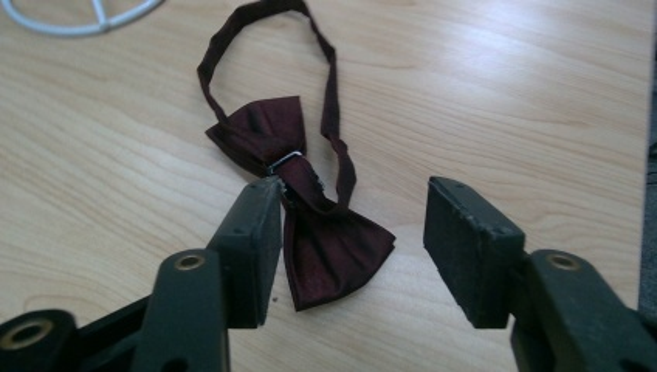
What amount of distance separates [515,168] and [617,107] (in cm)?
8.7

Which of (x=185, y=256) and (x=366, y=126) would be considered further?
(x=366, y=126)

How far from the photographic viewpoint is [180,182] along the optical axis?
19.4cm

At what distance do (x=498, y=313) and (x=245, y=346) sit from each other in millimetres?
122

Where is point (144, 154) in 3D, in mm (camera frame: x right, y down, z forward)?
(-110, -19, 201)

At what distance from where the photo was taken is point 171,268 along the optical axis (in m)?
0.065

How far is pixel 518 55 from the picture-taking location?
233 millimetres

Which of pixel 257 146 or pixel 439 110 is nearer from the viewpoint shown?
pixel 257 146

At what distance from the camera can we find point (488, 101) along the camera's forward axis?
0.711ft

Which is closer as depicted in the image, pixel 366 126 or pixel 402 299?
pixel 402 299

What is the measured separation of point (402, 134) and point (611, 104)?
0.139 m

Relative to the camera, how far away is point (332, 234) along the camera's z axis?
0.556 feet

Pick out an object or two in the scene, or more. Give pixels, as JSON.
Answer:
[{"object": "dark maroon satin bow tie", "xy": [299, 199]}]

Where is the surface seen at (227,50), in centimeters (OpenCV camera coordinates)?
(-7.1, -9.5, 23.6)

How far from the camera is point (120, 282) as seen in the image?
0.171 meters

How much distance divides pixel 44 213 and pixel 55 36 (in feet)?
0.457

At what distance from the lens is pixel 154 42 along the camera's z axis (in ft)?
0.784

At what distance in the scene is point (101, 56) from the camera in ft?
0.767
